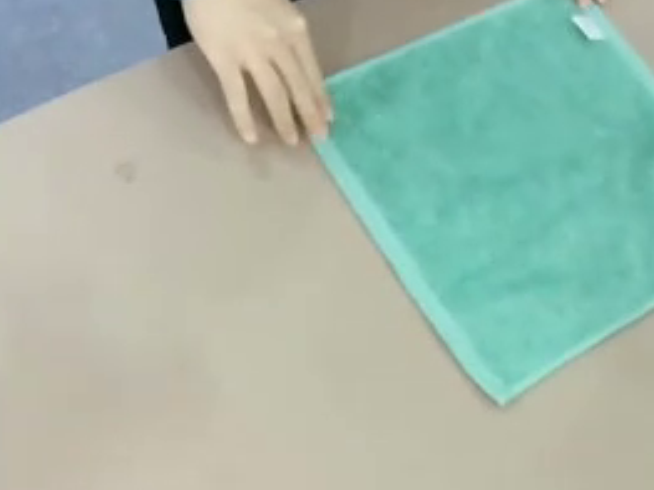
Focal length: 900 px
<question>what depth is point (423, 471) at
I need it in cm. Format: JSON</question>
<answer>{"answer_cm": 68.7}</answer>
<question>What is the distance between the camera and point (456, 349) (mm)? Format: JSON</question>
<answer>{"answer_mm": 731}</answer>
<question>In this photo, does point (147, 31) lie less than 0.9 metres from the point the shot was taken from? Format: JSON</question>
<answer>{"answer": false}</answer>
